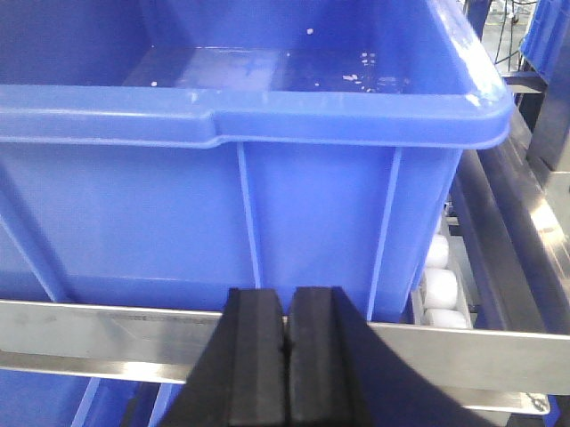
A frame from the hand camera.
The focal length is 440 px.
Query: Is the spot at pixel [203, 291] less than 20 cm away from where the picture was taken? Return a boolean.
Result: false
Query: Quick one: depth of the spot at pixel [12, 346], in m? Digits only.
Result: 0.307
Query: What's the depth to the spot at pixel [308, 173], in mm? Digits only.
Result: 207
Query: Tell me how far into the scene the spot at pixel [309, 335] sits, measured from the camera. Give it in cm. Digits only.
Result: 9.3
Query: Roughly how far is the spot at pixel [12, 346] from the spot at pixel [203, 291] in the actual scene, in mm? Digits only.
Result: 150
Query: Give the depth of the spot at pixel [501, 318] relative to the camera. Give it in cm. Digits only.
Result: 35.0
